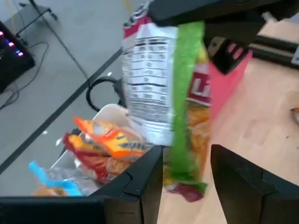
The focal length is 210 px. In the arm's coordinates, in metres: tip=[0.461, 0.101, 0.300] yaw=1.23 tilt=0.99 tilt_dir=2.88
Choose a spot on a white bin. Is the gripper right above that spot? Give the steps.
White bin: pixel (111, 117)
Going straight down, the gripper lands at: (185, 151)
Offset right in the picture ≈ -0.159 m
Offset up in the picture ≈ 0.209 m
Picture right, in the arm's axes = (cos(yaw), sin(yaw)) = (cos(1.23), sin(1.23)) = (0.334, 0.942)
Picture up, in the arm's axes = (-sin(yaw), cos(yaw)) = (-0.942, 0.334)
Move = offset right × picture right + offset up × picture up = -0.159 × (0.334, 0.942) + 0.209 × (-0.942, 0.334) = (-0.250, -0.080) m
Goal = tip + move = (0.461, 0.101) + (-0.250, -0.080) = (0.211, 0.021) m
Length of the move = √((-0.250)² + (-0.080)²) = 0.262 m
Lined up (within 0.02 m)? 0.262 ≥ 0.02, so no
